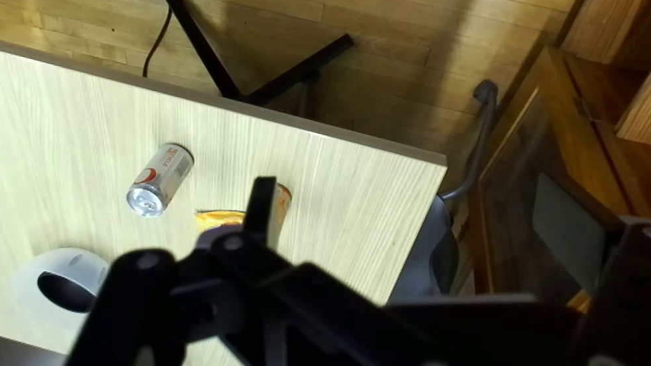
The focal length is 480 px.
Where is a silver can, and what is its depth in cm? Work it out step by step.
Pixel: (158, 181)
Edge pixels: (137, 213), (181, 147)
Apparent size = √((181 - 137)² + (213 - 147)²) = 79 px
Physical size ≈ 10.8 cm
Depth = focal length · physical size / apparent size = 480 · 10.8 / 79 = 65.6 cm
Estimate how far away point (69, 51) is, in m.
1.387
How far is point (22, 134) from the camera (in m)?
0.763
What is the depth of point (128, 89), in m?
0.663
